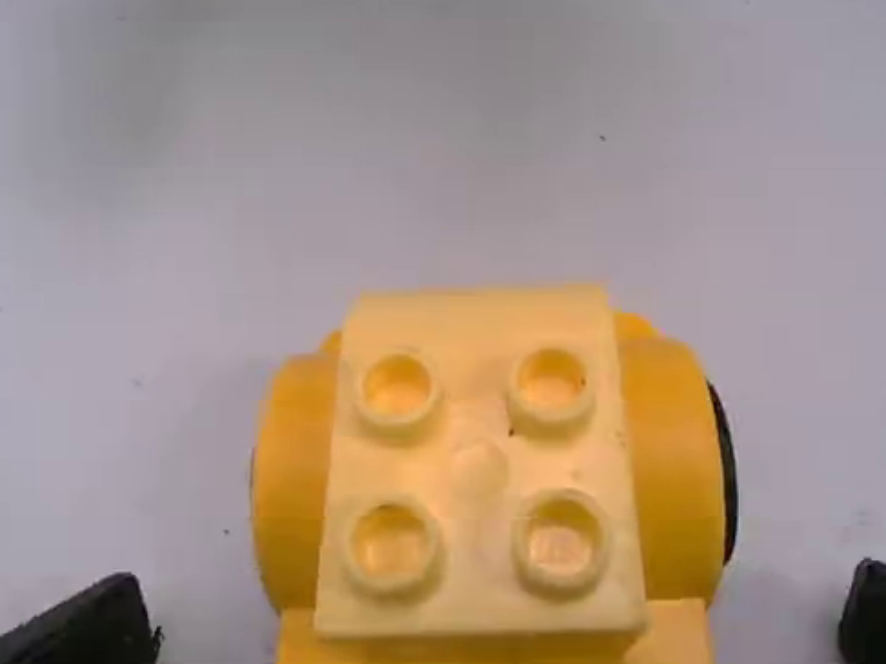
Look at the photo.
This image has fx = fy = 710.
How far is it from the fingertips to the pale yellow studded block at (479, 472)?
Roughly 1.2 inches.

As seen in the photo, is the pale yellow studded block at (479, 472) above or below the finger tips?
Above.

